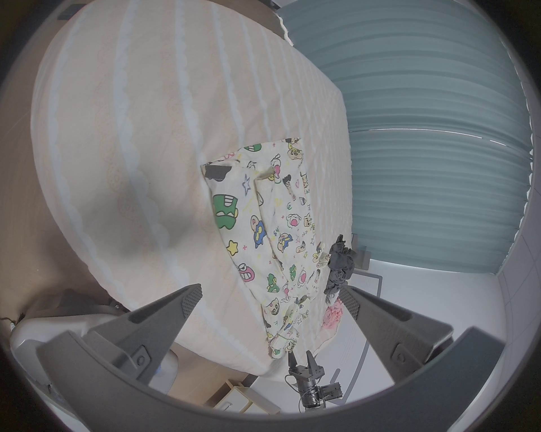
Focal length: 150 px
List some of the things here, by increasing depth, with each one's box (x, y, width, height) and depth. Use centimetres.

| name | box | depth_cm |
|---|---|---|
| dark gray cloth | [324, 234, 32, 65] | 78.5 |
| pink cloth | [322, 298, 21, 31] | 91.3 |

